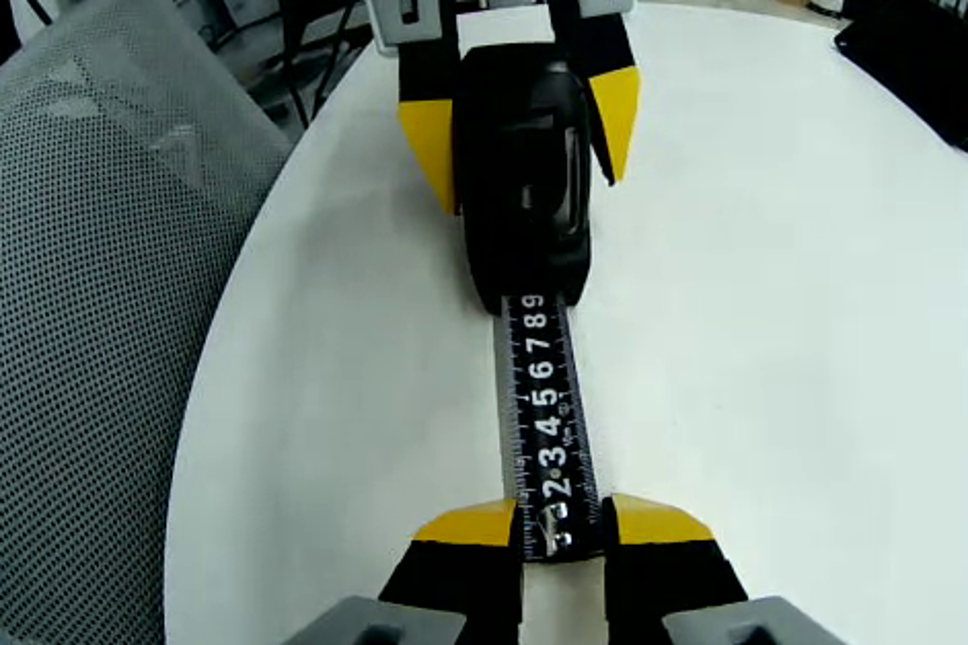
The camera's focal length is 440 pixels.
Operator: Ignore everything else; how wide is the tape measure near (549, 461)?
a) 2.4 cm
b) 1.2 cm
Robot: a)
Operator: Where along the depth axis is the tape measure near (549, 461), counting from the camera?
a) 12.4 cm
b) 2.8 cm
c) 1.3 cm
d) 5.9 cm
Robot: a)
